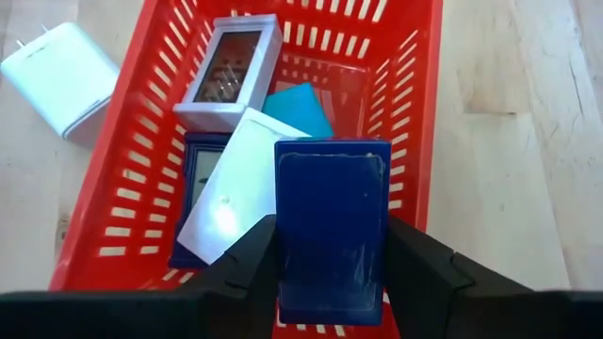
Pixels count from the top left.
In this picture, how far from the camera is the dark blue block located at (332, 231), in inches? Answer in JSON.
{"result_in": 3.6}
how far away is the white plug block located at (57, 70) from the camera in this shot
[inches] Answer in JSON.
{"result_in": 5.2}
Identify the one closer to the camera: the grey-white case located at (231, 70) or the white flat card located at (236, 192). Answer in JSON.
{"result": "white flat card"}
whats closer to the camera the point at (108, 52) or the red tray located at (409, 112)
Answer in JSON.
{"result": "red tray located at (409, 112)"}
